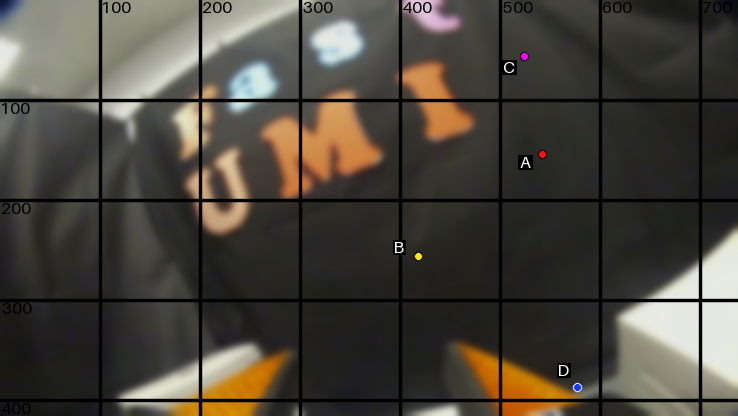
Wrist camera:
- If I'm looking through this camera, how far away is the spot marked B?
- 1048 mm
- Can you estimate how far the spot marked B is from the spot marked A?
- 622 mm
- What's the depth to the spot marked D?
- 877 mm
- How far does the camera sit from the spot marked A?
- 966 mm
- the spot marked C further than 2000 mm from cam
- No
